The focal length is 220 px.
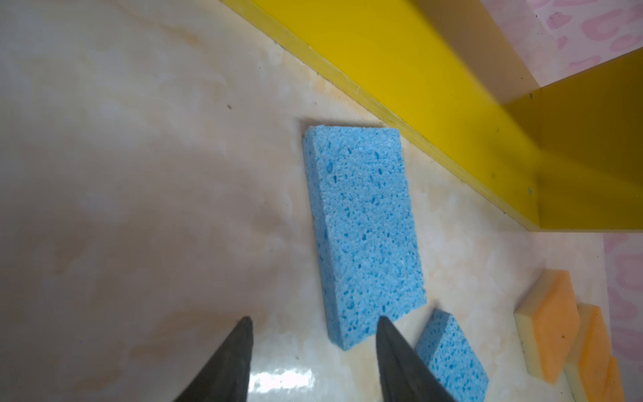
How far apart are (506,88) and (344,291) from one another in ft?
1.01

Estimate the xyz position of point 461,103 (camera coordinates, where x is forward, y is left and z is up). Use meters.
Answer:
(0.213, -0.141, 0.087)

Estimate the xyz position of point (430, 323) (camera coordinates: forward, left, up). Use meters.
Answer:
(0.179, -0.094, -0.091)

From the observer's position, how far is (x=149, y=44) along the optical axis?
0.10m

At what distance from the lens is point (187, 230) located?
0.11 metres

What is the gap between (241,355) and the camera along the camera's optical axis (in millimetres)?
79

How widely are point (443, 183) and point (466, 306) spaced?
0.11 meters

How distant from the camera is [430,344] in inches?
6.61

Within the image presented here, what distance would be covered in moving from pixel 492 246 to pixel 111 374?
0.31 m

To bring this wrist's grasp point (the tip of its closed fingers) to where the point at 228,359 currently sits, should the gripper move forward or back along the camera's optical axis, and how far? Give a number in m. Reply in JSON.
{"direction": "back", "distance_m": 0.024}

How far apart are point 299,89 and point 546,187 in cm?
33.7

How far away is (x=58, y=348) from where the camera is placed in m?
0.08

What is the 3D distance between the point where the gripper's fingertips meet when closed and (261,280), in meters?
0.04

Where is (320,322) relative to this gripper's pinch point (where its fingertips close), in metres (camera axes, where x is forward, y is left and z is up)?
(0.041, -0.006, -0.017)

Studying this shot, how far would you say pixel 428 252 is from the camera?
189mm

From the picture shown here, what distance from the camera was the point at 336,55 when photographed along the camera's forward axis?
0.475 ft

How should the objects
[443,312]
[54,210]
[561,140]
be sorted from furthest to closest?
1. [561,140]
2. [443,312]
3. [54,210]

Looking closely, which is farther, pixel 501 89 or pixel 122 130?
pixel 501 89

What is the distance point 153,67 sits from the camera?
4.15 inches

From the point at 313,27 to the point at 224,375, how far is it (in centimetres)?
16.6

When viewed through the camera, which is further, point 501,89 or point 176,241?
point 501,89

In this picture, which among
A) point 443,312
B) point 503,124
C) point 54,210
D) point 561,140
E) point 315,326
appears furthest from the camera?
point 561,140

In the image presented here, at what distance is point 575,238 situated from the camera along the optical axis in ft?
1.23

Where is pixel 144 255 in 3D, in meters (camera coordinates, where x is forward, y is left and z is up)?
(0.097, 0.073, -0.022)

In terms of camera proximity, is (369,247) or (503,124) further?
(503,124)

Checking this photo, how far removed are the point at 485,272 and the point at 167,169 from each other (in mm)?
285

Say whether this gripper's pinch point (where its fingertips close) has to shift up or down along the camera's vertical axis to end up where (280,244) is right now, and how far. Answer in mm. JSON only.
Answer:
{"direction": "up", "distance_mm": 28}
